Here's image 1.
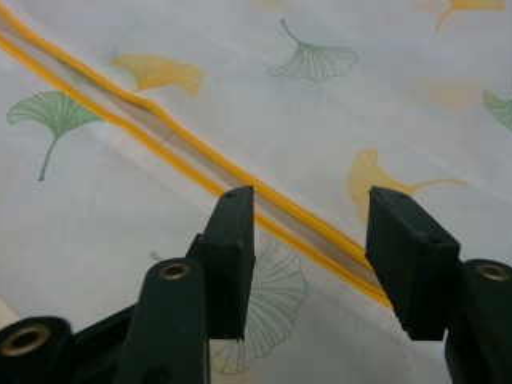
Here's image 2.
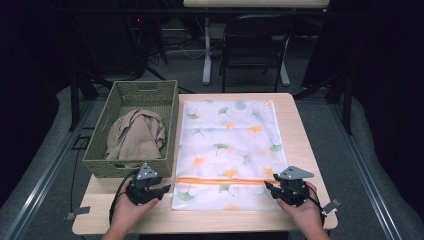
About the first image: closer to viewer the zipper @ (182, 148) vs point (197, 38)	zipper @ (182, 148)
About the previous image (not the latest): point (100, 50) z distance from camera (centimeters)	21.0
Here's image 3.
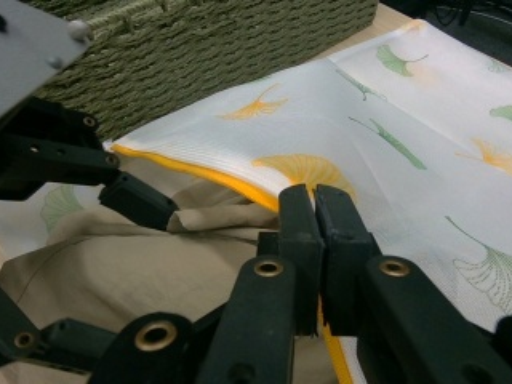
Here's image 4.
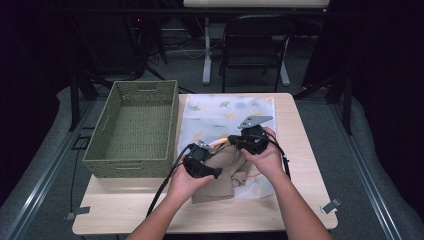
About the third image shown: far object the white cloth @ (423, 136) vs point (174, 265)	white cloth @ (423, 136)
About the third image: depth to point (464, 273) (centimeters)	22.5
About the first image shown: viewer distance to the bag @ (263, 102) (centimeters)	18.7
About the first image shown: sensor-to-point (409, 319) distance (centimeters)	7.5
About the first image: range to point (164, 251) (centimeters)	14.7
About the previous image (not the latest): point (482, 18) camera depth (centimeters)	159.1
